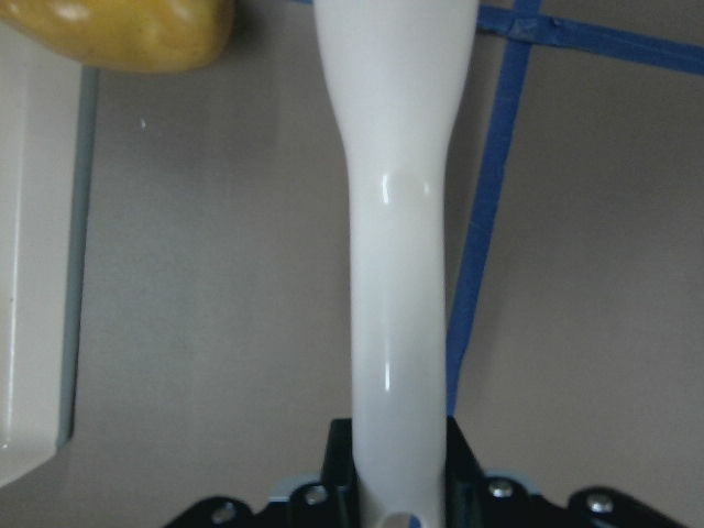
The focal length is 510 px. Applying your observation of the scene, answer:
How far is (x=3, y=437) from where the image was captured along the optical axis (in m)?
0.198

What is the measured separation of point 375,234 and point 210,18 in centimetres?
8.8

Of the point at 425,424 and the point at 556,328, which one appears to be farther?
the point at 556,328

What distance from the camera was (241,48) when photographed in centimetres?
17.8

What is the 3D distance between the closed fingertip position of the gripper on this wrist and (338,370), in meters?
0.054

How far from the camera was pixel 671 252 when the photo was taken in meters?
0.208

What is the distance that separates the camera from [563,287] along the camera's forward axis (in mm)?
208

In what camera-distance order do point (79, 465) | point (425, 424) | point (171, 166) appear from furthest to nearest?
point (79, 465) → point (171, 166) → point (425, 424)

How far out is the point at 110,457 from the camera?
0.211 meters

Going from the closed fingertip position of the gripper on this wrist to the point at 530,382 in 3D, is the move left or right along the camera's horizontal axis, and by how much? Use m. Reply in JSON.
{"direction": "right", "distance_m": 0.063}

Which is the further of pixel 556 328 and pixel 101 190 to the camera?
pixel 556 328

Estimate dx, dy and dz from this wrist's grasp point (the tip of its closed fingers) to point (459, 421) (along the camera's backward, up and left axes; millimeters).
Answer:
(-59, -9, -33)

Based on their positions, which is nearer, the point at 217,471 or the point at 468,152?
the point at 468,152

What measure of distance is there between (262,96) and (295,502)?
0.441ft

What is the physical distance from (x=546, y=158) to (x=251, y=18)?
0.119 metres

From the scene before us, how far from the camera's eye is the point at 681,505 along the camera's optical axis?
23.9cm

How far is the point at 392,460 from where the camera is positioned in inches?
4.78

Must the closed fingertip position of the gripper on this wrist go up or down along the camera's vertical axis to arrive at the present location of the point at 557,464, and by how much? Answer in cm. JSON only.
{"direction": "down", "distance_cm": 3.1}

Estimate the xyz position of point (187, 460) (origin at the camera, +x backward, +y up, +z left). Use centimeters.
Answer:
(-21.4, -8.2, 6.9)

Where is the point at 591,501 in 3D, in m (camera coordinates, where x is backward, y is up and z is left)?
(-0.105, -0.049, -0.049)

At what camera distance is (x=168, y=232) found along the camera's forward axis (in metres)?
0.191

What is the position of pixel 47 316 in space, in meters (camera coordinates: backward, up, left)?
(-0.193, -0.019, 0.116)

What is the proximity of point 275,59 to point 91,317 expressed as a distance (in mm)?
119

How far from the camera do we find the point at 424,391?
0.399 feet

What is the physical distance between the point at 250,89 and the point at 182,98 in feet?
0.079

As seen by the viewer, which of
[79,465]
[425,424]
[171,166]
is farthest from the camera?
[79,465]

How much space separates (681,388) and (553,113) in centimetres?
13.5
